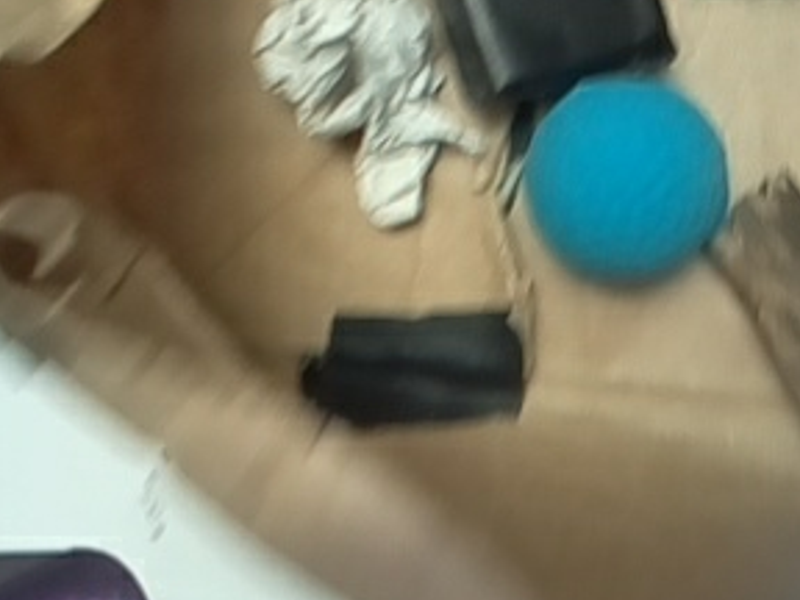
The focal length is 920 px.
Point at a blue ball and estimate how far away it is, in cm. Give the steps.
Position in the image: (623, 179)
Edge pixels: (626, 79), (626, 281)
Apparent size = 281 - 79 = 202 px
True size ≈ 3.8 cm
Depth = focal length × true size / apparent size = 920 × 3.8 / 202 = 17.3 cm
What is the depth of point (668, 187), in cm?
16.8
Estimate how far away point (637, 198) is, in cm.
16.8
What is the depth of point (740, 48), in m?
0.20
